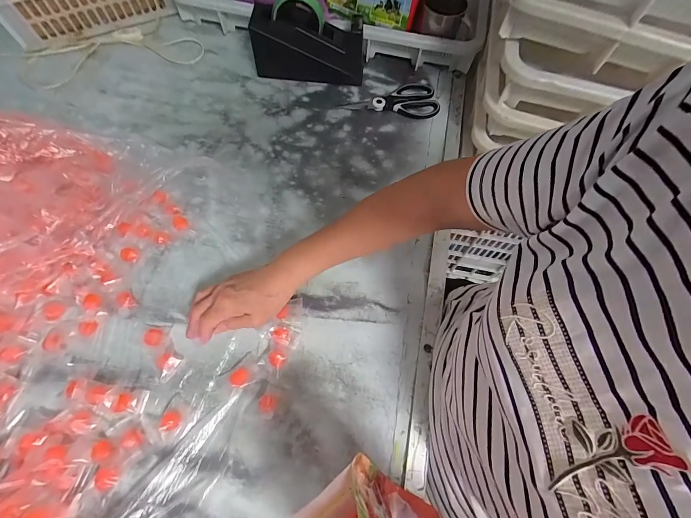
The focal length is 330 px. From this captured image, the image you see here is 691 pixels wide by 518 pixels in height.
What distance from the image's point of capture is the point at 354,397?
41.5 centimetres

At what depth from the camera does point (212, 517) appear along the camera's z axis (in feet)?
1.17

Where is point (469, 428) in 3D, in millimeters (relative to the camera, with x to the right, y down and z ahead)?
(110, 151, 296)

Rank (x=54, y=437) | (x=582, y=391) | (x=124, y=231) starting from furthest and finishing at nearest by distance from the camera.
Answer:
(x=124, y=231), (x=54, y=437), (x=582, y=391)

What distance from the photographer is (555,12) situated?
0.41 meters

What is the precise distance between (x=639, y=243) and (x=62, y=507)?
0.56 metres

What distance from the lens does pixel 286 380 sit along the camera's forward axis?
42.0 centimetres

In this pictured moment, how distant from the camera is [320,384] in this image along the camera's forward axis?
420 millimetres

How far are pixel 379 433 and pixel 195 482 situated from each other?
21.2 centimetres

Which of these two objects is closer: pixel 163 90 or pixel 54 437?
pixel 54 437

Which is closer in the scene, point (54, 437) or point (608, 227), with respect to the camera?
point (608, 227)

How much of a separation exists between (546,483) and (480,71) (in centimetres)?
66.8

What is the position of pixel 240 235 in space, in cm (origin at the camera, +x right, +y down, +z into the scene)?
(-16.1, -3.5, 50.5)

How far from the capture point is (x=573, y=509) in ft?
0.68

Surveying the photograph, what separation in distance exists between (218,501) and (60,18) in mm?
866

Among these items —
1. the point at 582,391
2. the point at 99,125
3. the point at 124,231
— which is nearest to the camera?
the point at 582,391

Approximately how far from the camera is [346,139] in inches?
23.05

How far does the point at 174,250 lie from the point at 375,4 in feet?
1.84

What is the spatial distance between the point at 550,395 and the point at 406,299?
245mm

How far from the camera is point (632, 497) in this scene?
190mm

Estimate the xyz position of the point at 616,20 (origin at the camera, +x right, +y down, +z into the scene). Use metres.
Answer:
(0.321, -0.282, 0.392)

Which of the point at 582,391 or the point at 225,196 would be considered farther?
the point at 225,196

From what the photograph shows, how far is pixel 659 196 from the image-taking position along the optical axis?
0.650ft
